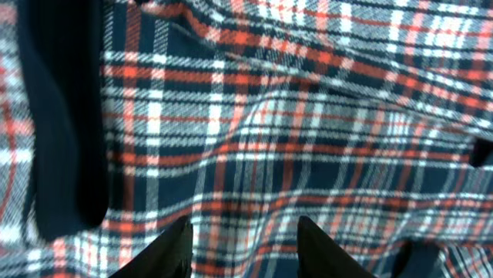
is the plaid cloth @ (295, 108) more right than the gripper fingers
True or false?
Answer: true
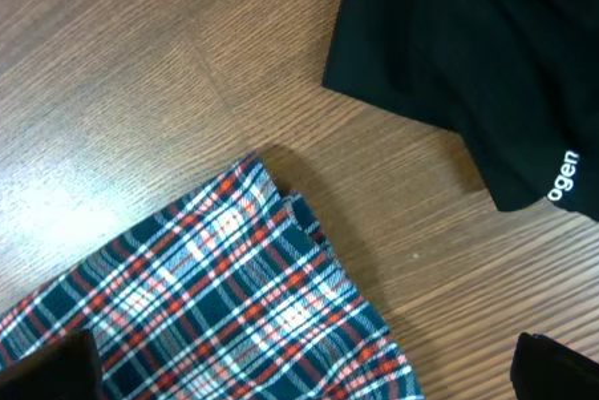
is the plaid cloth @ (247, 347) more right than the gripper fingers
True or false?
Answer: false
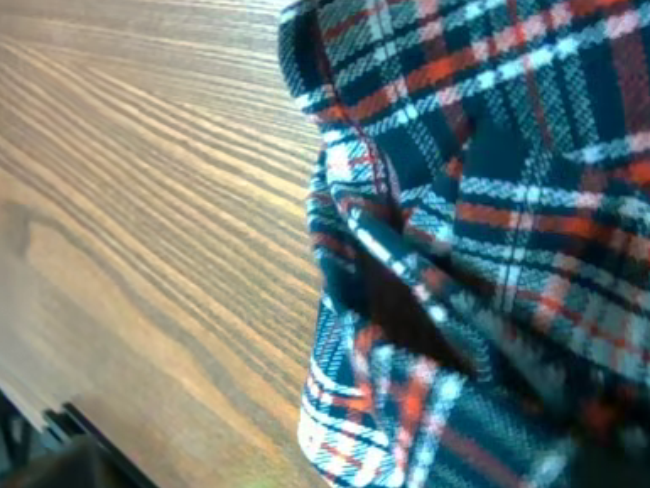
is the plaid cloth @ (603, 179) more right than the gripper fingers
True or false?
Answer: true
